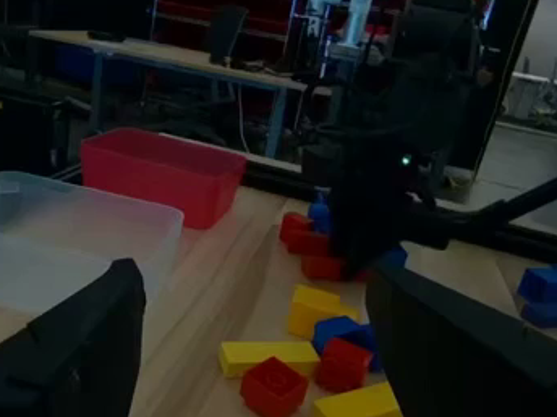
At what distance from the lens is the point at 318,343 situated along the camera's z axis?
0.410 metres

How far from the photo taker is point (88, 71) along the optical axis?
3.263 meters

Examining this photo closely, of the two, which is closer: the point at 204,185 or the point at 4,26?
the point at 204,185

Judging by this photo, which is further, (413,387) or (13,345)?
(413,387)

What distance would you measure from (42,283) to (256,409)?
18.0 centimetres

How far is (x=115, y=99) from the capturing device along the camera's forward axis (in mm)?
3192

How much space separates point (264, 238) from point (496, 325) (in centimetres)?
53.0

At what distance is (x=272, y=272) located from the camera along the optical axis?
534mm

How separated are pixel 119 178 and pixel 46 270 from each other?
0.807 feet

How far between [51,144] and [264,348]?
2129 mm

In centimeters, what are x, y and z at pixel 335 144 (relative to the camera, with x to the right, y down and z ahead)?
(5.1, -5.8, 48.7)

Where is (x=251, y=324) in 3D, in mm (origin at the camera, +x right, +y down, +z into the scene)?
(-24, 97, 443)

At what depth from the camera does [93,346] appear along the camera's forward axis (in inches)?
2.75

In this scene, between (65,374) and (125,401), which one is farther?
(125,401)

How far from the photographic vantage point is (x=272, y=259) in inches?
22.11

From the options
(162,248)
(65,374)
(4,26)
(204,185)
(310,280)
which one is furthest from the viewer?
(4,26)

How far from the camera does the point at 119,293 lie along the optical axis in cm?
8.4

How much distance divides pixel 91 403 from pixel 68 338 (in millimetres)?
10

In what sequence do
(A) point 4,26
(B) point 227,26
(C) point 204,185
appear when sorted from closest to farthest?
(C) point 204,185 < (B) point 227,26 < (A) point 4,26

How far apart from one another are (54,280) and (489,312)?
1.149ft

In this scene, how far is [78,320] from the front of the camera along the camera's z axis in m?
0.073

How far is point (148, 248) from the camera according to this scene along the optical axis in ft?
1.593

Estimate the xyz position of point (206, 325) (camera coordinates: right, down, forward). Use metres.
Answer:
(-0.060, 0.096, 0.425)
